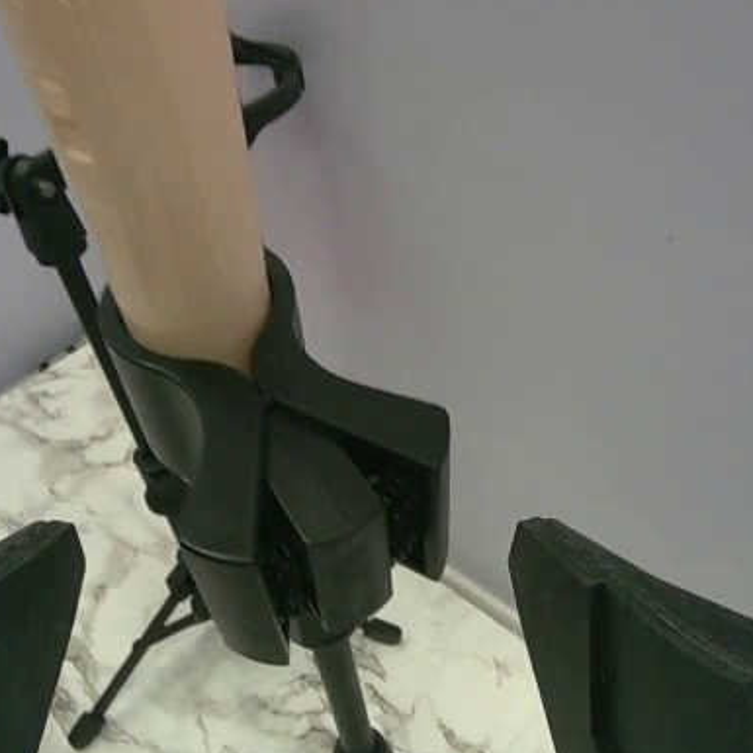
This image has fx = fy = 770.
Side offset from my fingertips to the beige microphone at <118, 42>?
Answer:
left by 0.023 m
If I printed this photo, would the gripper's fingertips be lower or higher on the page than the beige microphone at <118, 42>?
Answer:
lower
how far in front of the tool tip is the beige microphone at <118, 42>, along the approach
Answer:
0.030 m
